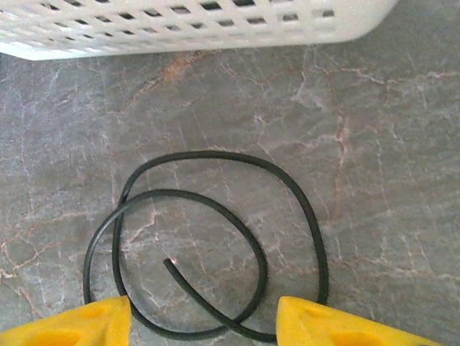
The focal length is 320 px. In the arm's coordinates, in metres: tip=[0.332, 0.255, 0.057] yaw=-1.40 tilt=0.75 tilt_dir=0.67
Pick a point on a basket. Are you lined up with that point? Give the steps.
Basket: at (27, 28)
Where the gripper would land if it went straight down: (242, 296)
Gap right in the picture: about -0.072 m
Gap up in the picture: about 0.106 m
Picture right, in the arm's axes = (cos(yaw), sin(yaw)) = (cos(-1.40), sin(-1.40)) = (0.170, -0.985)
Picture up, in the arm's axes = (-sin(yaw), cos(yaw)) = (0.985, 0.170)
Move = gap right * picture right + gap up * picture up = -0.072 * (0.170, -0.985) + 0.106 * (0.985, 0.170) = (0.092, 0.089) m
Target = tip + move = (0.332, 0.255) + (0.092, 0.089) = (0.424, 0.344) m
Length of the move = sqrt(0.092^2 + 0.089^2) = 0.128 m
Lined up (within 0.02 m)? 0.128 >= 0.02, so no
